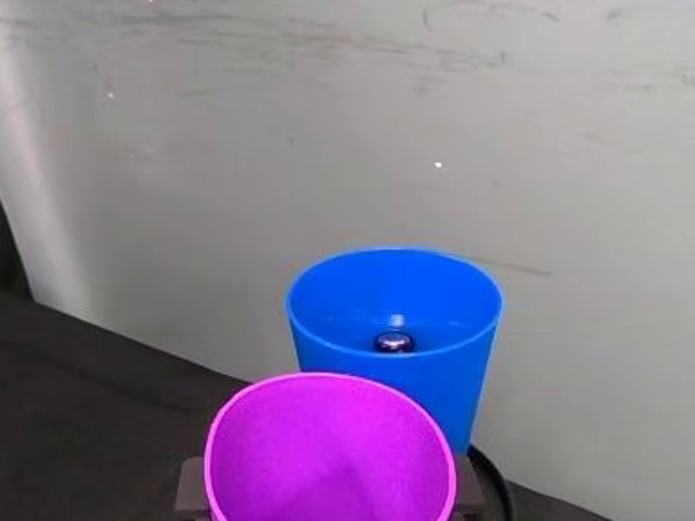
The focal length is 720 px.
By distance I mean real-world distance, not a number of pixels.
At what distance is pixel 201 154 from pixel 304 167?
0.139 metres

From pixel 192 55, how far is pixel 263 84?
92mm

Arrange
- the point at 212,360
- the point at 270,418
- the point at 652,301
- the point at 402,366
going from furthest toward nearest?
the point at 212,360 → the point at 652,301 → the point at 402,366 → the point at 270,418

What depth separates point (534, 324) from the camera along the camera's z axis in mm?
701

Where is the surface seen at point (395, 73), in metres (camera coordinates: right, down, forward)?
(0.042, -0.168, 0.645)

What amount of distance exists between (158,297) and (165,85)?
32.2cm

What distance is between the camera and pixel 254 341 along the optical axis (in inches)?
36.20

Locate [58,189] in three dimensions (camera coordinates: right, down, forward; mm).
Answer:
(-408, -101, 970)

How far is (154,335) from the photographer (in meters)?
1.030

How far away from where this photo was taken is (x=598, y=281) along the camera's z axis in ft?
2.126

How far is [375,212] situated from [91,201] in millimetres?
438

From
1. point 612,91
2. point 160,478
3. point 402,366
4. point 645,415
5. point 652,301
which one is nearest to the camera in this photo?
point 402,366

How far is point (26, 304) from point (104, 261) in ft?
1.516

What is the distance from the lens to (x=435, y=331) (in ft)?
0.827

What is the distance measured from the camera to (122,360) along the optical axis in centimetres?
48.3

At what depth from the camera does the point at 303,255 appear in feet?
2.629

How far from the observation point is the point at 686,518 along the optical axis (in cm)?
72.8

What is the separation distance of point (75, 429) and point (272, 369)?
51.4cm

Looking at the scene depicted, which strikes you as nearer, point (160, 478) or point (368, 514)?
point (368, 514)

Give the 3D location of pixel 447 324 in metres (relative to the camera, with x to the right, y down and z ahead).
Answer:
(0.034, 0.022, 0.249)

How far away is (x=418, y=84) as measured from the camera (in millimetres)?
640

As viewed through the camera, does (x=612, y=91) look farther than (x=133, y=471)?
Yes

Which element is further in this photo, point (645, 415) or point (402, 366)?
point (645, 415)
